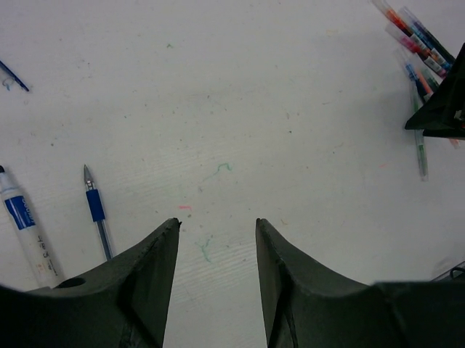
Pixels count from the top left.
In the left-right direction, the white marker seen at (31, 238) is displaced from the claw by 163 mm to the left.
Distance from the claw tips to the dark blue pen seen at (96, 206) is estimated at 163 mm.
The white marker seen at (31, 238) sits 233 mm from the camera.
